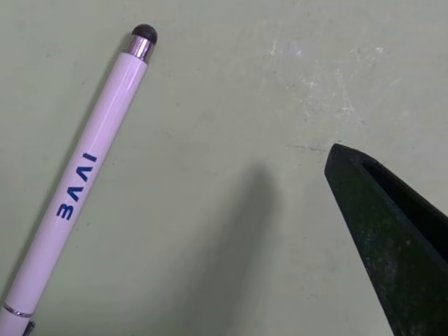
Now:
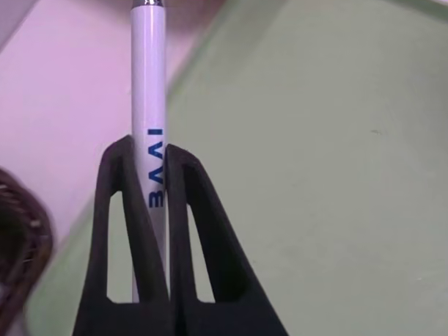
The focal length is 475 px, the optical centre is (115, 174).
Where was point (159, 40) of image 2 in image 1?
moved
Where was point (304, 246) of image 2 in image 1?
[329, 137]
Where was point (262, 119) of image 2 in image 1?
out of view
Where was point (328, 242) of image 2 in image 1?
[375, 120]
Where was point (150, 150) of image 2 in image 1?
moved
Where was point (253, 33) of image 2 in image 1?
out of view
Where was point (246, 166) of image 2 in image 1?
out of view
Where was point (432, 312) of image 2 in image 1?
out of view
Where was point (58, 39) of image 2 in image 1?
out of view
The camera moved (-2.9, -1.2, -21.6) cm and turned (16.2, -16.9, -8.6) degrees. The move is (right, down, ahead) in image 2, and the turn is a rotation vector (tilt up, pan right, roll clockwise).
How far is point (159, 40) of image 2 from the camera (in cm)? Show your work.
In image 1: it moved, so can't triangulate
Depth by eye ≈ 9.4 cm
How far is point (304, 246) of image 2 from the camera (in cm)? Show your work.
In image 1: (329, 137)
Lens distortion: small
Corrected for the turn = (329, 137) rotated by (-16.2, 16.9, 8.6) degrees = (534, 334)
Shift in x = 534 - 304 = 230 px
Pixels from centre = 534 - 115 = 419 px
Depth = (focal length × move right - pixels from centre × move ahead) / shift = (475 × (-2.9) - 419 × (-21.6)) / 230 = (-1377.5 - (-9050.4)) / 230 = 7672.9 / 230 = 33.4 cm
